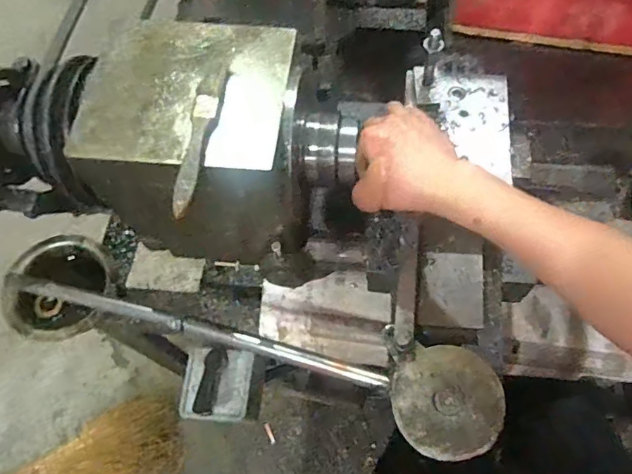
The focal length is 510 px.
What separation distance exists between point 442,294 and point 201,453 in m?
0.997

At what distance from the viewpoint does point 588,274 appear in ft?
1.097

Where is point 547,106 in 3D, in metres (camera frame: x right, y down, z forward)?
(0.368, -0.207, 0.786)

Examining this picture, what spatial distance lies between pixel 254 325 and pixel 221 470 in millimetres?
752

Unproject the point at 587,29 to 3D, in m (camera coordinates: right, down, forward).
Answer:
(0.325, -0.247, 0.590)

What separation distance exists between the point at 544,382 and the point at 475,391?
237 mm

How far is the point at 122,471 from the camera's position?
1252mm

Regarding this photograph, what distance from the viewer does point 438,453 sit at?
1.408 feet

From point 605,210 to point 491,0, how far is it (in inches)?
11.06

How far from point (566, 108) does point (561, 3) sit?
9.99 inches

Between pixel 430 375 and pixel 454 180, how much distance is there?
0.610 feet

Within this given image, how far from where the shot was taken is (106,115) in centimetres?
45.3

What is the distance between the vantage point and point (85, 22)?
6.113ft

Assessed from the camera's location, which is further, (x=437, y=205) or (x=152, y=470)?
(x=152, y=470)

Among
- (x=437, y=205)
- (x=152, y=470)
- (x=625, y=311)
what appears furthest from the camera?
(x=152, y=470)

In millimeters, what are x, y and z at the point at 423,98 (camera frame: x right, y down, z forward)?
(115, -146, 538)

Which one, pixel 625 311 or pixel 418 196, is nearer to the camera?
pixel 625 311

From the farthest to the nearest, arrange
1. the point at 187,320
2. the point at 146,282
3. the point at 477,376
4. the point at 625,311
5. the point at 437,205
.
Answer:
the point at 146,282
the point at 187,320
the point at 477,376
the point at 437,205
the point at 625,311

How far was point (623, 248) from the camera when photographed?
1.083 feet

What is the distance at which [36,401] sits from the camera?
141.7 centimetres

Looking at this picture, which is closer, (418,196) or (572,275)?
(572,275)

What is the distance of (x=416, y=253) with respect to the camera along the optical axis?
1.648ft

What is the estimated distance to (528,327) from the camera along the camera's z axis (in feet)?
2.022
